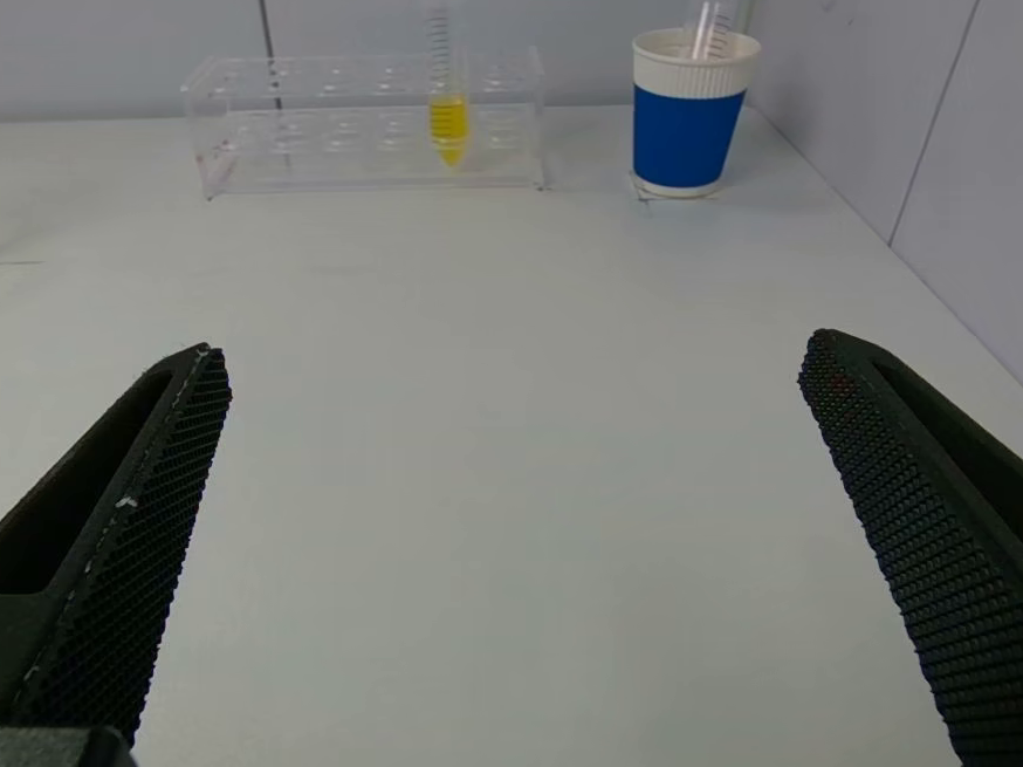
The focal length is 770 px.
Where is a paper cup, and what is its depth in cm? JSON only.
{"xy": [687, 91], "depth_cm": 45.3}
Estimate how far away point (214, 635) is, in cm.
24.6
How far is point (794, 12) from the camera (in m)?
0.559
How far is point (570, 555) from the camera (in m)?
0.268
